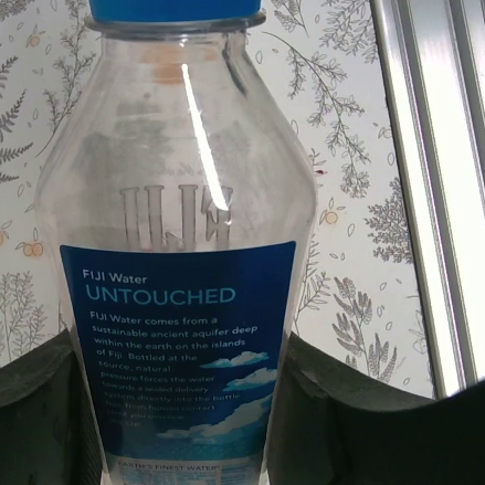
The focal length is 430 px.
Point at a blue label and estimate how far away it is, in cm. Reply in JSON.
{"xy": [181, 352], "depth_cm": 8.2}
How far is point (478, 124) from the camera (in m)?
0.263
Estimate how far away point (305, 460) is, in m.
0.073
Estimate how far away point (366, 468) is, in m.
0.054
